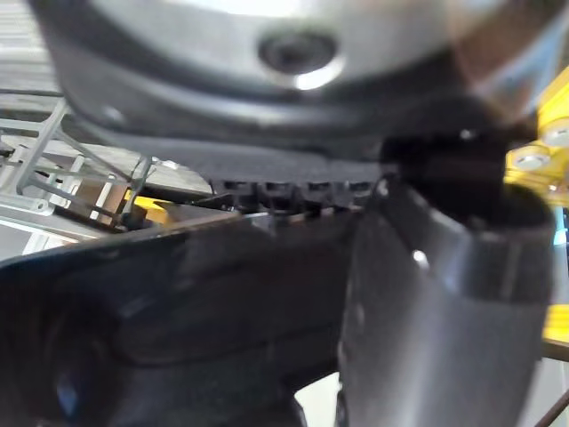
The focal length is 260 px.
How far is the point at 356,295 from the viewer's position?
7.0cm

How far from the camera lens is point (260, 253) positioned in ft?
0.451

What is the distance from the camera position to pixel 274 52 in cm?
4.5

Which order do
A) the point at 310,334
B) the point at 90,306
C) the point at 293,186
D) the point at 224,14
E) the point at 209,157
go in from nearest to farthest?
the point at 224,14, the point at 209,157, the point at 293,186, the point at 90,306, the point at 310,334

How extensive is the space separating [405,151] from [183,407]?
132 mm

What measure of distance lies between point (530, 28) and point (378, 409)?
0.080 meters

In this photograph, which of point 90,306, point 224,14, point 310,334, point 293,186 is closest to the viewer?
point 224,14

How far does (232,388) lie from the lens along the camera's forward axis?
12.2cm

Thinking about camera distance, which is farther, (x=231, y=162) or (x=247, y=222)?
(x=247, y=222)

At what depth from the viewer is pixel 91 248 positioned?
118 millimetres

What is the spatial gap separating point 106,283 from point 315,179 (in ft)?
0.351

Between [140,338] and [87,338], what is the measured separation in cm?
2.1

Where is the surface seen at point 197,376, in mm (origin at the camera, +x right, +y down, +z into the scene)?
(-44, 67, 121)

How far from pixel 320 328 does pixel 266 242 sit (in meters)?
0.056

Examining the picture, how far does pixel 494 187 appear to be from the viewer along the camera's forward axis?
0.054 meters

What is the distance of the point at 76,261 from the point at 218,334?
70 mm

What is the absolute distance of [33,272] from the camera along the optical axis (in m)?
0.105

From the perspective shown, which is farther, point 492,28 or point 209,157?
point 209,157

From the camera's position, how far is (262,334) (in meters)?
0.143

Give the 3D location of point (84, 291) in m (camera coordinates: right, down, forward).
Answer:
(-0.092, 0.028, 0.116)

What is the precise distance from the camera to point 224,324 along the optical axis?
0.428ft

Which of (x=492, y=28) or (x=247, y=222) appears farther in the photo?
(x=247, y=222)

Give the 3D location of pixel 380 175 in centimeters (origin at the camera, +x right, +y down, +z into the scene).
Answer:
(2.1, -1.3, 6.5)
